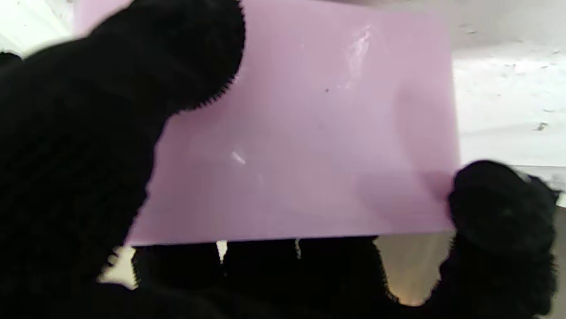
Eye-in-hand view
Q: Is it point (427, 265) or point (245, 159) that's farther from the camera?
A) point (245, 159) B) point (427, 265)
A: B) point (427, 265)
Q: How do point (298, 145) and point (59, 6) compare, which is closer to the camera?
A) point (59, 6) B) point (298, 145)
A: B) point (298, 145)
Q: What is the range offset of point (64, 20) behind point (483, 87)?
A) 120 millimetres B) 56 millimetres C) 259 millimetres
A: A) 120 millimetres
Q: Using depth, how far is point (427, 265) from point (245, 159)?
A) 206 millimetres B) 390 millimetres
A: B) 390 millimetres
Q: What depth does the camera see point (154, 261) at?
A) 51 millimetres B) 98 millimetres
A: B) 98 millimetres
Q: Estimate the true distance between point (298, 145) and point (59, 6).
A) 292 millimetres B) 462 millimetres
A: A) 292 millimetres
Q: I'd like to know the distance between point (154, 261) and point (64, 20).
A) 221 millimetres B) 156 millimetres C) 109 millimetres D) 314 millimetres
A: D) 314 millimetres
